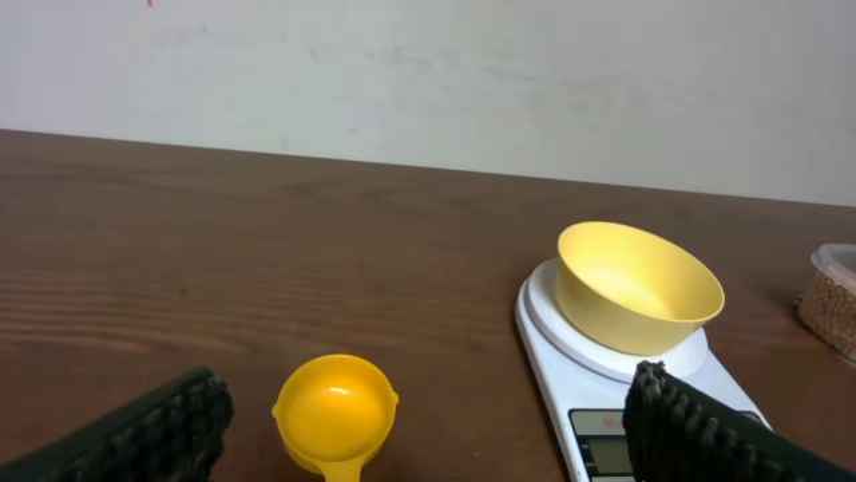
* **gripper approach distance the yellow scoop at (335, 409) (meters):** 0.118
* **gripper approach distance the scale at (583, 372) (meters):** 0.157
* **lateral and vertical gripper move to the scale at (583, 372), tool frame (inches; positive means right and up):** [+4.1, -5.5]
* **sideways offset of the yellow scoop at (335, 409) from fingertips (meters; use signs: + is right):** -0.057
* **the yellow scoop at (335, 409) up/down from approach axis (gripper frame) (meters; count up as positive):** -0.132
